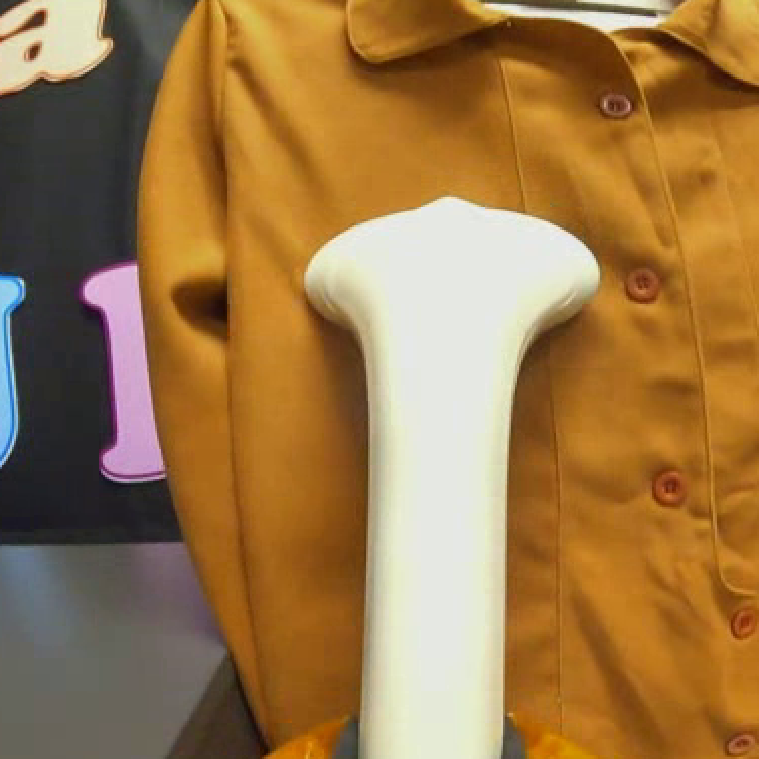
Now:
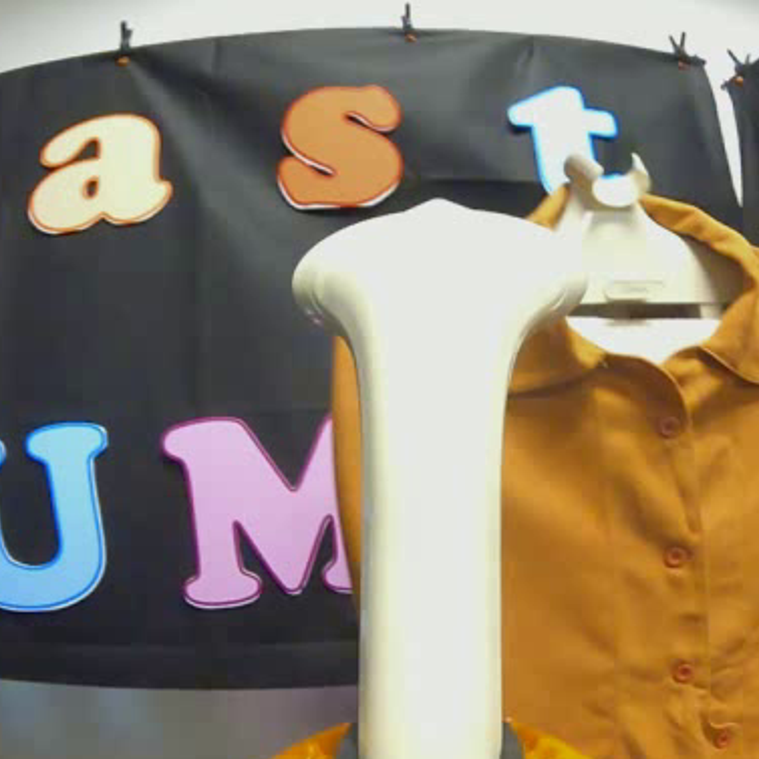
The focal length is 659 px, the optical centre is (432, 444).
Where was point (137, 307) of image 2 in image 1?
[67, 159]
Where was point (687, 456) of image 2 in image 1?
[650, 149]
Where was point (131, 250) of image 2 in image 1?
[67, 106]
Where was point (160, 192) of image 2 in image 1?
[100, 48]
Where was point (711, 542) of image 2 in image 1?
[699, 269]
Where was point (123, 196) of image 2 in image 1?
[64, 55]
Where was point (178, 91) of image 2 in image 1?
out of view
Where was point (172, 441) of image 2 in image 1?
[91, 289]
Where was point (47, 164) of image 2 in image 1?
out of view
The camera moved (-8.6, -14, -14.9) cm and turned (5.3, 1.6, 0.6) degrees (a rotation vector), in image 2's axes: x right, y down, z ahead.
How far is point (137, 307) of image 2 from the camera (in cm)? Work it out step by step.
Match in image 1: (67, 159)
Lens distortion: too large to triangulate
Depth by eye ≈ 89.4 cm
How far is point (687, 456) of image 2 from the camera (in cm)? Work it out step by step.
Match in image 1: (650, 149)
Lens distortion: too large to triangulate
Depth by eye ≈ 42.9 cm
